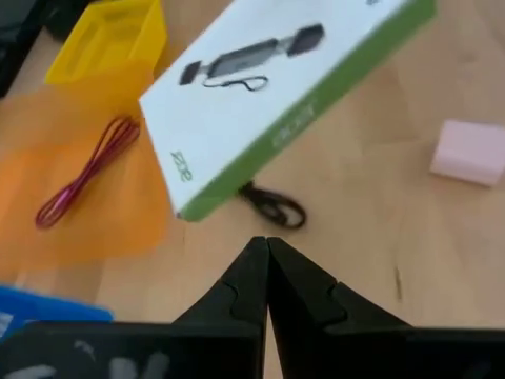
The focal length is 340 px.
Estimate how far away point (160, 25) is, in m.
0.45
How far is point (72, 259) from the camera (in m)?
0.30
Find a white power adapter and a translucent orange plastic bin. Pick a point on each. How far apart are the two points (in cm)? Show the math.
White power adapter: pixel (475, 153), depth ≈ 24.0 cm
Translucent orange plastic bin: pixel (12, 151), depth ≈ 42.1 cm
Difference in the image plane ≈ 44.3 cm
Depth difference = 42.1 − 24.0 = 18.1 cm
Total distance = √(difference in the image plane² + depth difference²) = √(44.3² + 18.1²) = 47.9 cm
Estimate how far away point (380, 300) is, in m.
0.23
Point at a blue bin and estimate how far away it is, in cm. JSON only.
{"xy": [12, 306], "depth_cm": 25.2}
